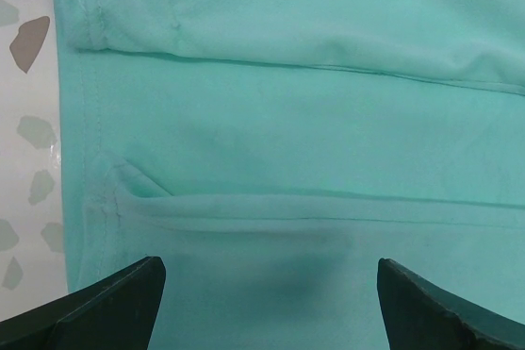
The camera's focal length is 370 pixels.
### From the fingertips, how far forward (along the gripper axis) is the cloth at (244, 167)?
5.9 centimetres forward.

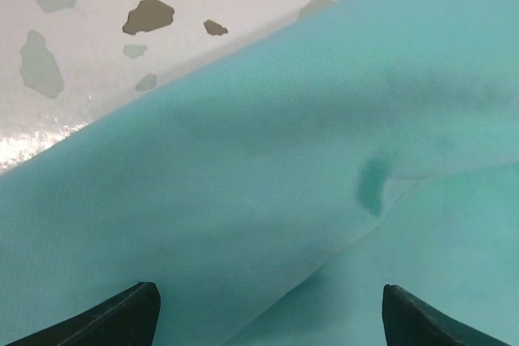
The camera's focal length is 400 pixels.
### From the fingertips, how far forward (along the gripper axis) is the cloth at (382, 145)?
5.2 centimetres forward.

